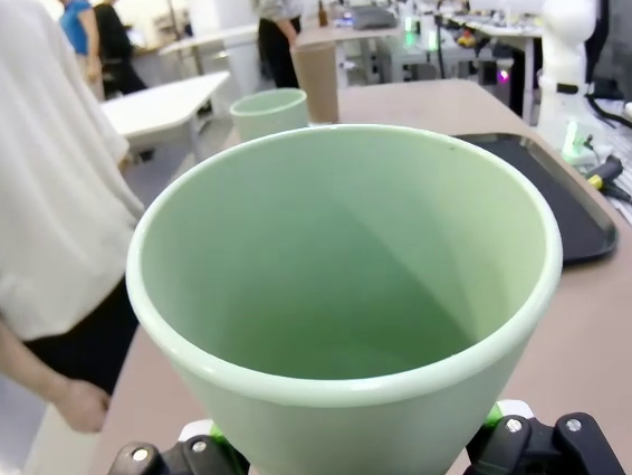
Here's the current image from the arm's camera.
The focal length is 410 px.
Taking the point at [36, 344] as the reference, the point at [510, 91] is farther away by 2.057m.
The range offset of the point at [28, 431] beyond the point at [264, 445] is 1.130m.
Depth-wise, the point at [525, 102] exceeds the point at [128, 354] by 1.903m.
The point at [594, 20] has a depth from the camera of 0.618m.
As the crow flies, the point at [128, 354] to the point at [510, 91] is 2.916m.
